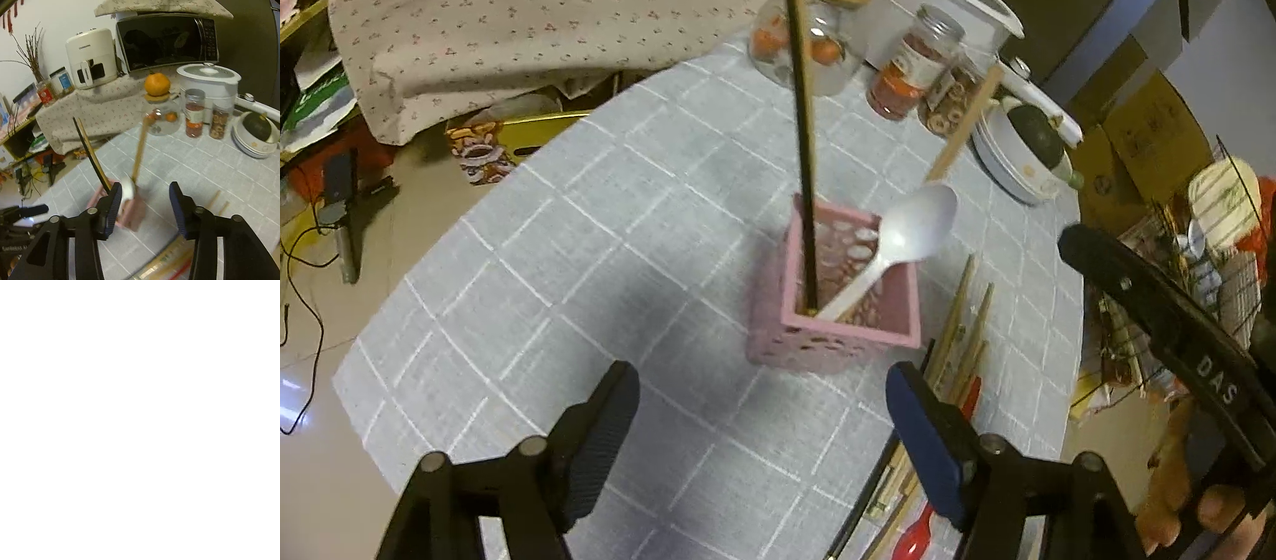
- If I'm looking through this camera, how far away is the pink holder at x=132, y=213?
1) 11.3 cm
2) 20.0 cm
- 2) 20.0 cm
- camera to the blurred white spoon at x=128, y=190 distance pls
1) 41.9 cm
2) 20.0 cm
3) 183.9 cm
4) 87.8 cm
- 2) 20.0 cm
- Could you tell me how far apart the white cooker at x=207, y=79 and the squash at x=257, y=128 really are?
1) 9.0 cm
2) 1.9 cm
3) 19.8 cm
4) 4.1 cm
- 3) 19.8 cm
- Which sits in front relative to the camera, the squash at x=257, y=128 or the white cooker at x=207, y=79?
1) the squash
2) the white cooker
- 1) the squash
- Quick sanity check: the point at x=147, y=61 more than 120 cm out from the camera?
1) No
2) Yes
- 1) No
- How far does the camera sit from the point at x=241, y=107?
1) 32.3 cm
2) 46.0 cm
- 2) 46.0 cm
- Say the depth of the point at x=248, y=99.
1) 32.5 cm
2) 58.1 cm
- 1) 32.5 cm
